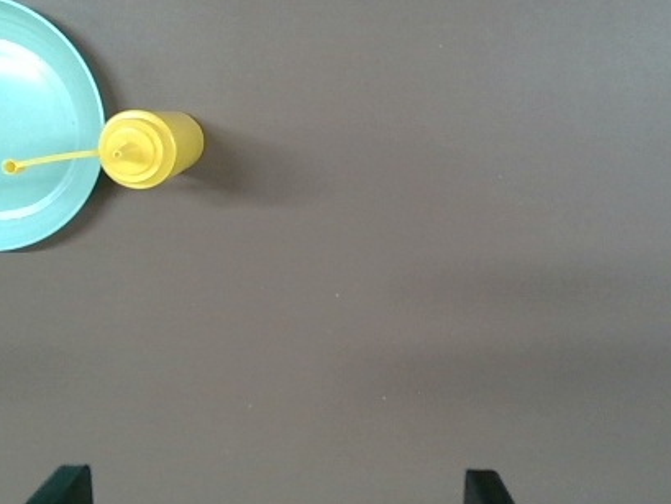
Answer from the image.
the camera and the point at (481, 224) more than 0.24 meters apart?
yes
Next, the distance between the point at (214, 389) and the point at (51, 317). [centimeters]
15.5 centimeters
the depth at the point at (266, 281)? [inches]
21.6 inches
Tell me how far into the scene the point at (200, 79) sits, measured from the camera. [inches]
20.1 inches
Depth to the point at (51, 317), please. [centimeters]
54.6 centimeters
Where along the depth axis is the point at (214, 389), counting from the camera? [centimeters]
56.7 centimeters
